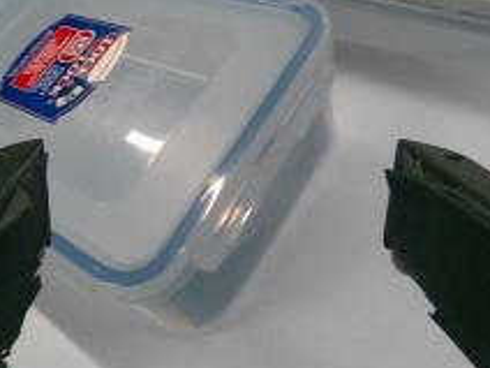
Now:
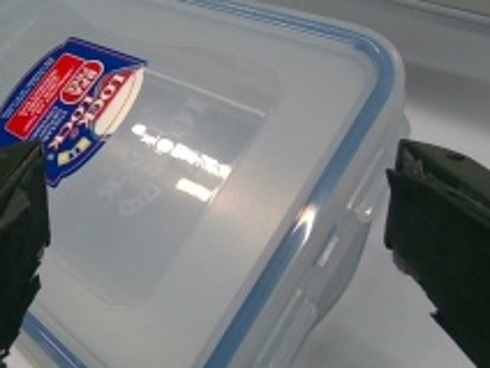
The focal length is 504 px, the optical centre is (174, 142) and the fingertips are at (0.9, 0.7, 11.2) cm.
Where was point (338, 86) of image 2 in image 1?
[278, 38]
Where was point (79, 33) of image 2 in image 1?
[74, 10]
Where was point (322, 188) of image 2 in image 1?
[262, 111]
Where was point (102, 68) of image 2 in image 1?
[94, 34]
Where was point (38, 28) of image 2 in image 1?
[38, 10]
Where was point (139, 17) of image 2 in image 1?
out of view
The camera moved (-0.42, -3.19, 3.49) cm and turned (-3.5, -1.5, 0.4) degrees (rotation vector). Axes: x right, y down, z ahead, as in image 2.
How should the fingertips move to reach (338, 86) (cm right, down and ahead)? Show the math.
Match in image 1: (278, 38)
Lens distortion: small
Corrected for the turn = (278, 38) rotated by (3.5, 1.5, -0.4) degrees = (293, 4)
Shift in y = 4 - 86 = -82 px
Pixels from centre = 4 - 142 = -138 px
Depth = (focal length * move down - pixels from centre * move ahead) / shift = (504 * (-3.19) - (-138) * 3.49) / (-82) = (-1607.76 - (-481.62)) / (-82) = -1126.14 / (-82) = 13.7 cm
Right of the camera = (x - centre x) * depth / focal length = (338 - 174) * 13.7 / 504 = 4.5 cm
Down from the camera = (y - centre y) * depth / focal length = (86 - 142) * 13.7 / 504 = -1.5 cm
Offset = (right, down, depth) - fingertips = (4.5, -1.5, 13.7) - (0.9, 0.7, 11.2) = (3.6, -2.2, 2.5) cm
Would the fingertips close on that exact spot? no
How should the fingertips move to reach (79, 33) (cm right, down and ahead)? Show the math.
Match in image 1: (74, 10)
Lens distortion: small
Corrected for the turn = (74, 10) rotated by (3.5, 1.5, -0.4) degrees = (85, -22)
Shift in y = -22 - 33 = -55 px
Pixels from centre = -22 - 142 = -164 px
Depth = (focal length * move down - pixels from centre * move ahead) / shift = (504 * (-3.19) - (-164) * 3.49) / (-55) = (-1607.76 - (-572.36)) / (-55) = -1035.4 / (-55) = 18.8 cm
Right of the camera = (x - centre x) * depth / focal length = (79 - 174) * 18.8 / 504 = -3.5 cm
Down from the camera = (y - centre y) * depth / focal length = (33 - 142) * 18.8 / 504 = -4.1 cm
Offset = (right, down, depth) - fingertips = (-3.5, -4.1, 18.8) - (0.9, 0.7, 11.2) = (-4.4, -4.8, 7.6) cm
Would the fingertips close on that exact spot? no
